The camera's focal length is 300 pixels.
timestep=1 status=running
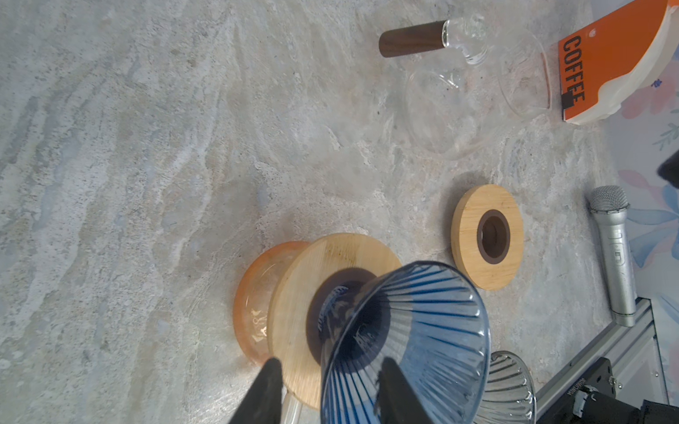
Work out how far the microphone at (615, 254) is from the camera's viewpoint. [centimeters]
51.0

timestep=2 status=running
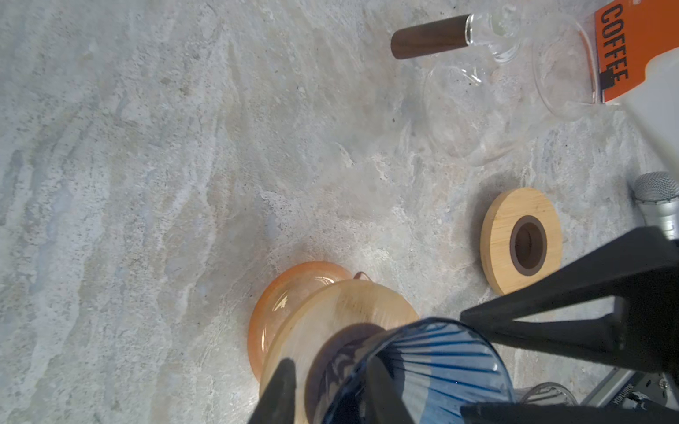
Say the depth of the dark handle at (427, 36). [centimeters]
23.0

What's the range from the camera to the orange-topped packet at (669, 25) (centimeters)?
36.7

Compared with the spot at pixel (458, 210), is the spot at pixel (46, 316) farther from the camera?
No.

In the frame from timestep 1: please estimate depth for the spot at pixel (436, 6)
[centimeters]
36.6

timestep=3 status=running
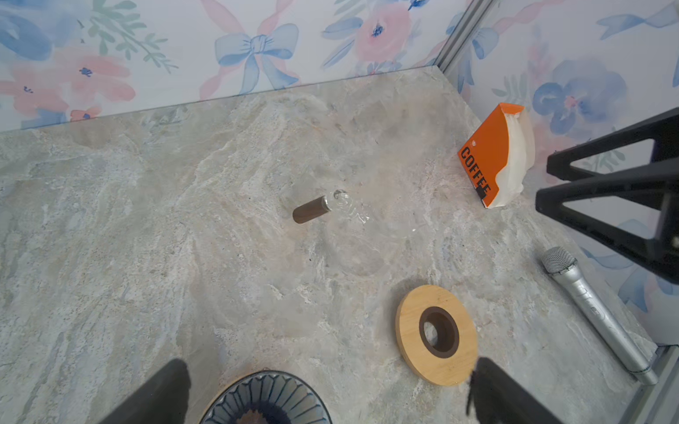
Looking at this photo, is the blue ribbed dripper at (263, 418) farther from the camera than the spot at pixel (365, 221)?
No.

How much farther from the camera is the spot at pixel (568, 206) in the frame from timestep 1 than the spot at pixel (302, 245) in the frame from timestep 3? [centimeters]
6.8

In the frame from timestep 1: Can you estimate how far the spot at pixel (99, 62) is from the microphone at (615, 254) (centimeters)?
72.2

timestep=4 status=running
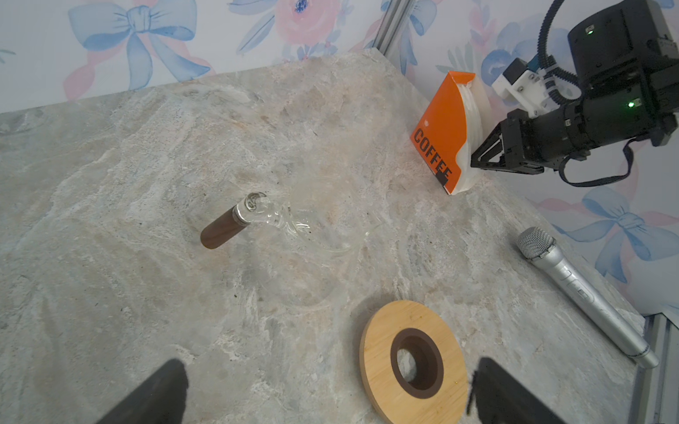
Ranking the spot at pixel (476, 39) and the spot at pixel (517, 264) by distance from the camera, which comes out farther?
spot at pixel (476, 39)

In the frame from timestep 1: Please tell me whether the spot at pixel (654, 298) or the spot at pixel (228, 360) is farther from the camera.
spot at pixel (654, 298)

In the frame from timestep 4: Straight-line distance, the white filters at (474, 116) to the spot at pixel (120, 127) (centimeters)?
48.0

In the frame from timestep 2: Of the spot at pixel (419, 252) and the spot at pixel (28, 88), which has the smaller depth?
spot at pixel (28, 88)

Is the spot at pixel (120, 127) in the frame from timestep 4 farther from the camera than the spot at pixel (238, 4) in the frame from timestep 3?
No.

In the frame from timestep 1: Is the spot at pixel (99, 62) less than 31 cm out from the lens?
Yes.

